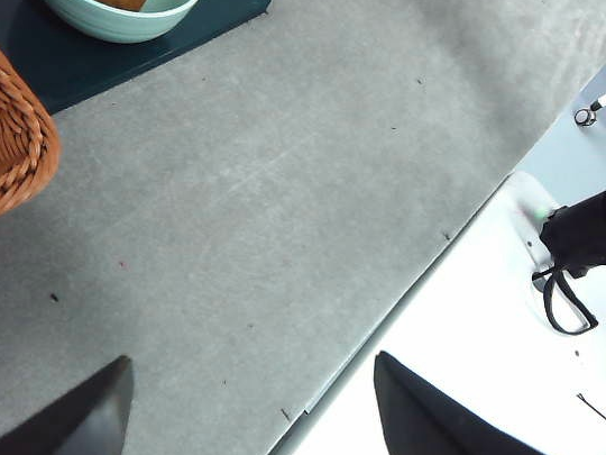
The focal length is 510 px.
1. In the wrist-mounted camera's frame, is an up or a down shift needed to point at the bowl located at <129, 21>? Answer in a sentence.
To line up on the bowl located at <129, 21>, the camera view shows the gripper should go up.
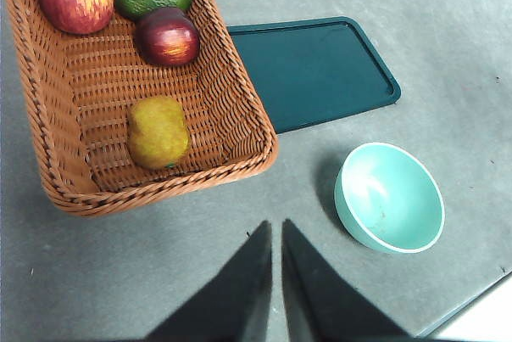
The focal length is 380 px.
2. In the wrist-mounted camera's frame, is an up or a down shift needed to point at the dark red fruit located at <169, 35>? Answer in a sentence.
To line up on the dark red fruit located at <169, 35>, the camera view shows the gripper should go up.
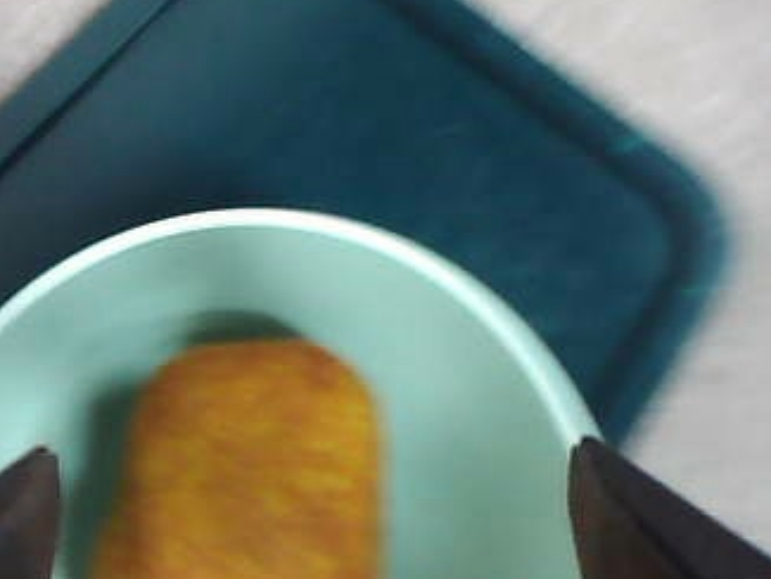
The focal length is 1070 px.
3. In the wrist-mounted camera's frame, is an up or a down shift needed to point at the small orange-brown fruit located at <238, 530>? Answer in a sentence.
To line up on the small orange-brown fruit located at <238, 530>, the camera view shows the gripper should go down.
